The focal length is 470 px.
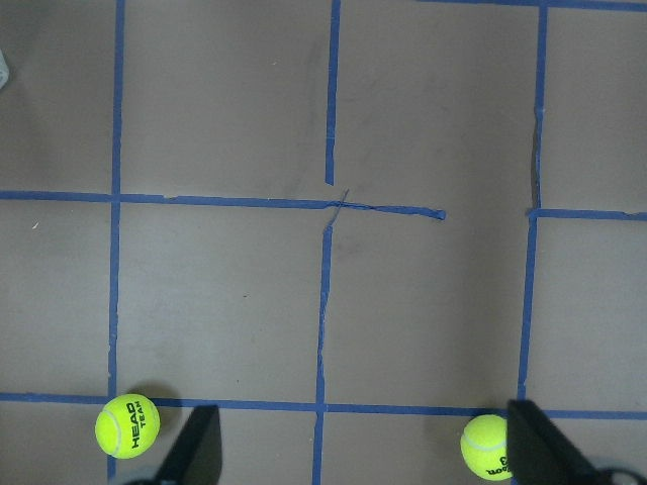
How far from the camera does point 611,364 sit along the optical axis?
56.5 centimetres

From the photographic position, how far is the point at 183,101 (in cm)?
53.5

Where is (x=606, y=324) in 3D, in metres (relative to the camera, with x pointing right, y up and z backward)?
(0.337, -0.097, -0.561)

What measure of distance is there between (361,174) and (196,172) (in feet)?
0.623

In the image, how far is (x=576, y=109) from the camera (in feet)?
1.777

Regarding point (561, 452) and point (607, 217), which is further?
point (607, 217)

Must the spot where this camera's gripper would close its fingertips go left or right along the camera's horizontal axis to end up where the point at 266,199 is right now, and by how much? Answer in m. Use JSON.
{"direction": "left", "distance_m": 0.080}

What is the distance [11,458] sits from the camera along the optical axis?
1.844ft

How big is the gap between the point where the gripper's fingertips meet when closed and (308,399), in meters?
0.423

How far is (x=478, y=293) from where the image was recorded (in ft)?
1.825

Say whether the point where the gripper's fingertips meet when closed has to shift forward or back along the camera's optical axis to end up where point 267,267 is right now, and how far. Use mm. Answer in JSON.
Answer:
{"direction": "forward", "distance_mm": 389}

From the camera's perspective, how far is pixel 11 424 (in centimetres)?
55.9

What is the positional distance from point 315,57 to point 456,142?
189mm

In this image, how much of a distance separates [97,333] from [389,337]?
34.5 centimetres

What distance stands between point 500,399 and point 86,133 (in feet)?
1.900

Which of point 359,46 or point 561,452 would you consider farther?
point 359,46

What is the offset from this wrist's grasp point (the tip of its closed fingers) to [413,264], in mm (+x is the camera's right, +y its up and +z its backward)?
(93, 34, -392)

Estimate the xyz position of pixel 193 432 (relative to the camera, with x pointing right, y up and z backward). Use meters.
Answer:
(-0.035, -0.051, -0.127)

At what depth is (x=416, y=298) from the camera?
0.555m

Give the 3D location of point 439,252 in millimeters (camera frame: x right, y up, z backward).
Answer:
(135, -9, -552)

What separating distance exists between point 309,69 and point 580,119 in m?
0.319

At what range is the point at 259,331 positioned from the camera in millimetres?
556

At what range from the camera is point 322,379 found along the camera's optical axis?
22.11 inches

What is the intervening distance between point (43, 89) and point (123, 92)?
9.1 cm

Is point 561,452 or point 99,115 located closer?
point 561,452
